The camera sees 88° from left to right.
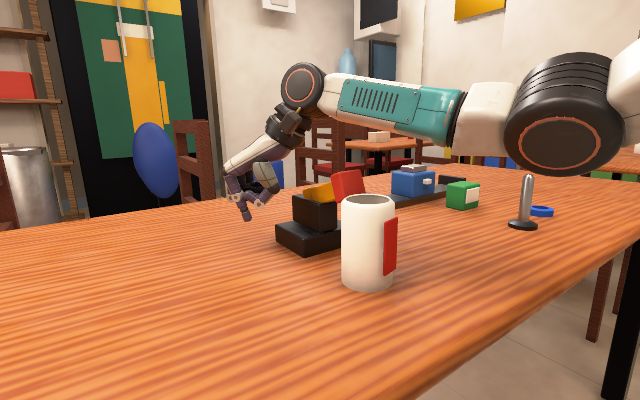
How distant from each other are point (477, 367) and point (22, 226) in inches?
107.82

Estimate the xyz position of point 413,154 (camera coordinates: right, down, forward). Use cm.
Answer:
(121.5, -59.1, 433.6)

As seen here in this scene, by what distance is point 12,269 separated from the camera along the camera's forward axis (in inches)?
20.58

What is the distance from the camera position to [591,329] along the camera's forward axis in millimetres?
1441

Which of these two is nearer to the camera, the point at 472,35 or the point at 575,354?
the point at 575,354

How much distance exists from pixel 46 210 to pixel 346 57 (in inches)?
152.99

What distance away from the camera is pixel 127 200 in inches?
129.19

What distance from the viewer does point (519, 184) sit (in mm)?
1071

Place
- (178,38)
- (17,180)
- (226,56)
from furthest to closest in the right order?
(226,56), (178,38), (17,180)

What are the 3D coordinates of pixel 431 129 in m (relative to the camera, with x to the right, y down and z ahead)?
(0.133, -0.084, 0.399)

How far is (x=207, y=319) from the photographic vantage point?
1.247 ft

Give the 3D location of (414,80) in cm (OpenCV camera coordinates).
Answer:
(116.2, -146.9, 410.3)

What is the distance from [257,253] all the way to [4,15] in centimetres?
384.5

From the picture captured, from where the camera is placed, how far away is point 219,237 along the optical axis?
64.6 centimetres

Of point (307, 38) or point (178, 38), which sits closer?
point (178, 38)

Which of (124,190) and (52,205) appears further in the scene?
(124,190)

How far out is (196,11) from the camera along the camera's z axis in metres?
3.32

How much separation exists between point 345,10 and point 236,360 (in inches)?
208.98

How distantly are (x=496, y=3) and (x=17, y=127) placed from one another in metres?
4.61

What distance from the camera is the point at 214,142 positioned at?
536.3 centimetres

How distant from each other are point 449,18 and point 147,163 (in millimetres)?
3415

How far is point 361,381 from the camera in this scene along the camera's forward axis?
0.938 feet

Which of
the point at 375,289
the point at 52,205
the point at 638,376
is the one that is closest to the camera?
the point at 375,289
